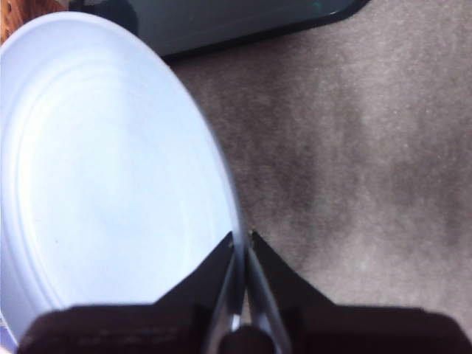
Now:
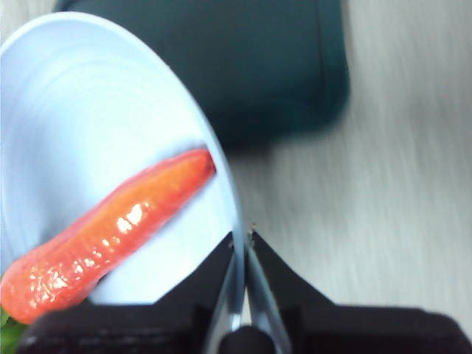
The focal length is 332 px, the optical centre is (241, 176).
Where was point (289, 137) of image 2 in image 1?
[313, 28]
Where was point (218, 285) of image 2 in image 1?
on the gripper
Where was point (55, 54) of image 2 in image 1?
out of view
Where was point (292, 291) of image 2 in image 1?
on the gripper
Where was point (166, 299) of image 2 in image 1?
on the gripper
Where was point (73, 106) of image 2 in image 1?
out of view
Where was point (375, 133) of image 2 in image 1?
[416, 16]
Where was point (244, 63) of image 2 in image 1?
out of view
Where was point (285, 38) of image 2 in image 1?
out of view
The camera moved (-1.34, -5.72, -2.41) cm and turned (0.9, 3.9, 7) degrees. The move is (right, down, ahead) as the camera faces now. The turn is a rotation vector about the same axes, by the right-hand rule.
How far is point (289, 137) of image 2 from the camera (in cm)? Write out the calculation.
Same point in image 1: (313, 28)
Lens distortion: small
With the camera's turn undone = (313, 28) rotated by (-0.9, -3.9, -7) degrees = (271, 30)
Parallax in y = 30 − 137 = -107 px
Pixels from centre = 30 − 176 = -146 px
Depth = (focal length × move down − pixels from centre × move ahead) ÷ parallax = (332 × (-5.72) − (-146) × (-2.41)) ÷ (-107) = (-1899.04 − 351.86) ÷ (-107) = -2250.9 ÷ (-107) = 21.0 cm
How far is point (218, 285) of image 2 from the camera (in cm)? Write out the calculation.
Same point in image 1: it moves with the camera, so can't triangulate
Depth ≈ 8.8 cm
